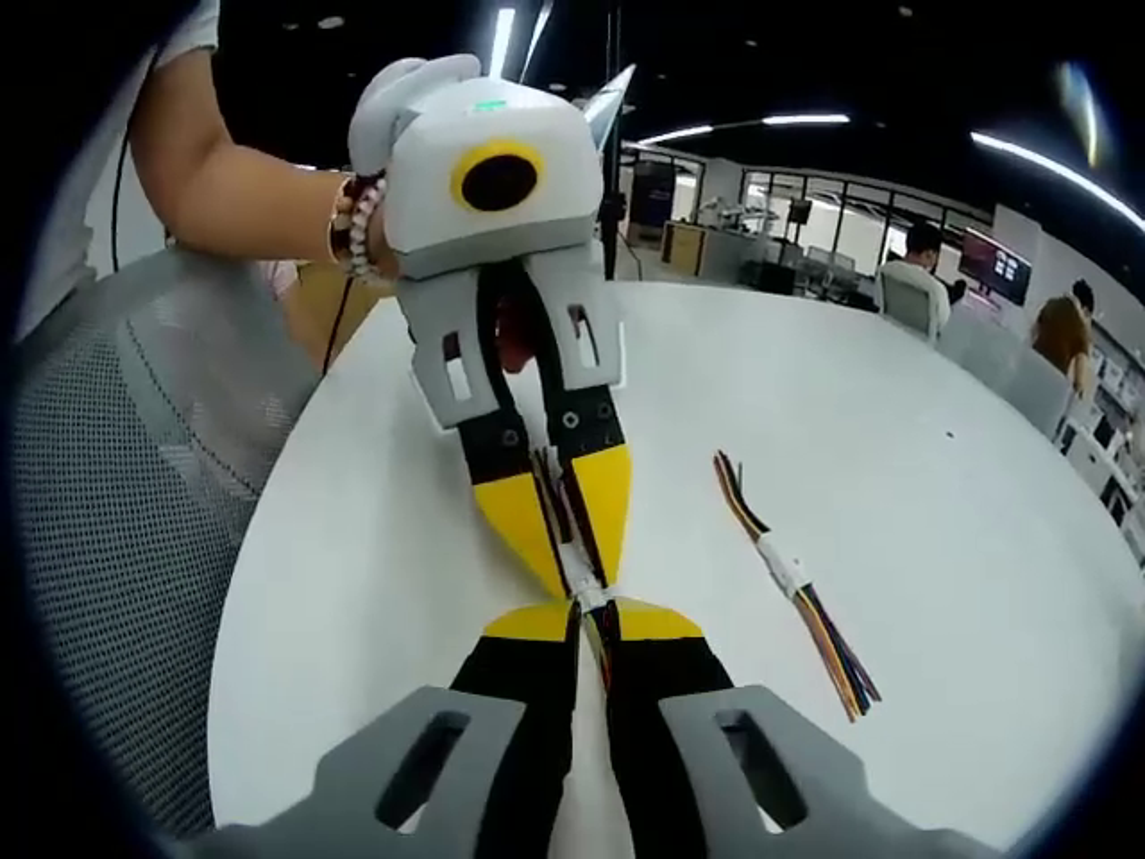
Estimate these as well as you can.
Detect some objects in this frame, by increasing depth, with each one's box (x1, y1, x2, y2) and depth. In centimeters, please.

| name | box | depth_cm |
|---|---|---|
| beaded bracelet | [327, 175, 386, 281] | 13.9 |
| white office chair | [796, 249, 830, 295] | 405.3 |

